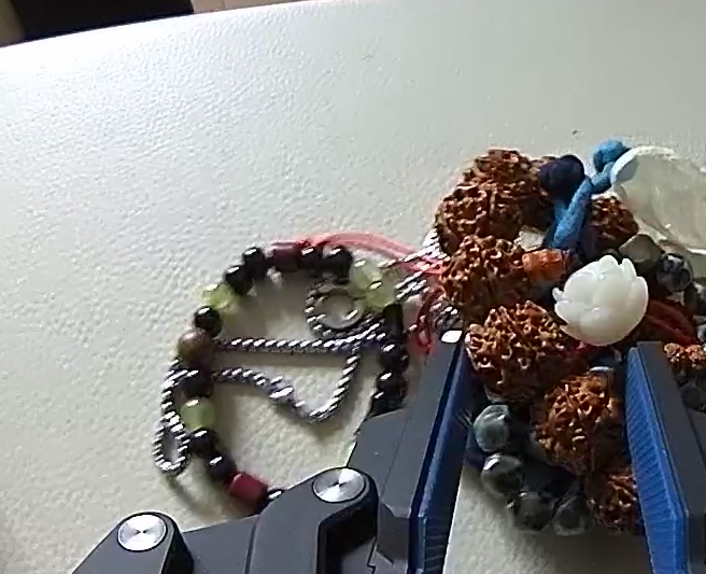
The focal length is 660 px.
Q: I need to know which of the surface at x=601, y=292 and the surface at x=650, y=428 is farther from the camera.
A: It's the surface at x=601, y=292.
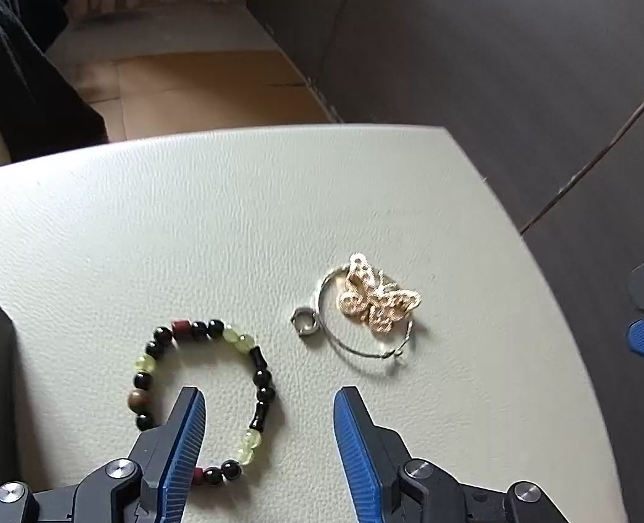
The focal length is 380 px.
Q: I need to know which of the surface at x=158, y=304 and the surface at x=522, y=182 is farther from the camera.
A: It's the surface at x=522, y=182.
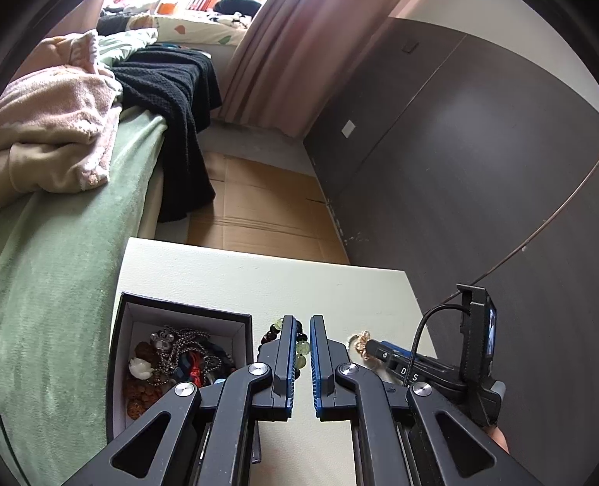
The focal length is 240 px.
Q: I need to know which of the surface at x=259, y=104 and the surface at x=145, y=177 is farther from the camera.
A: It's the surface at x=259, y=104.
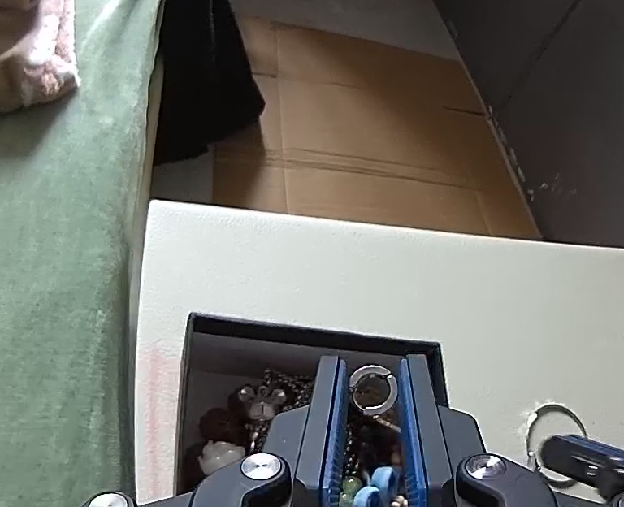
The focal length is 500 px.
Q: I need to know which of the surface at x=212, y=119 and the surface at x=474, y=73 is farther from the camera.
A: It's the surface at x=474, y=73.
